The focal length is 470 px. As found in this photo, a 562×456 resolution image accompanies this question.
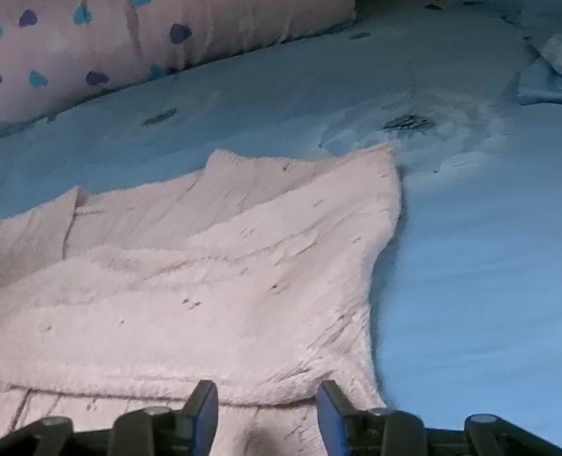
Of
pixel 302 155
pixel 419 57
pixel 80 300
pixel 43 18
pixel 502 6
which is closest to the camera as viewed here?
pixel 80 300

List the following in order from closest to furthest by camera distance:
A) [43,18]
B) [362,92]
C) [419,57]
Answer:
[362,92], [419,57], [43,18]

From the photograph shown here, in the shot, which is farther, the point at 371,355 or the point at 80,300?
the point at 80,300

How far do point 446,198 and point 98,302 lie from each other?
23.0cm

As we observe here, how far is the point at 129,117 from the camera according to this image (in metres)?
0.688

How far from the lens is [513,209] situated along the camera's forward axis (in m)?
0.263

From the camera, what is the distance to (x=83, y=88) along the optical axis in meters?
0.827

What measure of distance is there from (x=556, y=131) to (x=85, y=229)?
15.73 inches

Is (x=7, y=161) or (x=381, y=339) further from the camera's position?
(x=7, y=161)

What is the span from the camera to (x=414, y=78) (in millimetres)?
490

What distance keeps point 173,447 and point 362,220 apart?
18.5 cm

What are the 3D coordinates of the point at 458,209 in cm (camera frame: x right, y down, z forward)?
(11.0, -1.4, 27.8)

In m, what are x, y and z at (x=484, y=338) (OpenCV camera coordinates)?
(0.093, 0.048, 0.195)

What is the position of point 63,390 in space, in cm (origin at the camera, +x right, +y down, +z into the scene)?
(-11.8, 8.6, 22.5)

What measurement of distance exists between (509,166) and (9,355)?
1.156 feet

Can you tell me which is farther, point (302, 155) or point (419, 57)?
point (419, 57)

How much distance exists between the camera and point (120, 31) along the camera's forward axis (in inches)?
29.54

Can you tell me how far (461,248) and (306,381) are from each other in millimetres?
125

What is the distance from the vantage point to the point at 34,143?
73.6 cm

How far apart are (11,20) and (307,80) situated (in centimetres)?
61.8

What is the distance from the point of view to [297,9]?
0.740 meters

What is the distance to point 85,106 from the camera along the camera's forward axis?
2.738 feet

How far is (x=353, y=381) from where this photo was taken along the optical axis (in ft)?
0.563
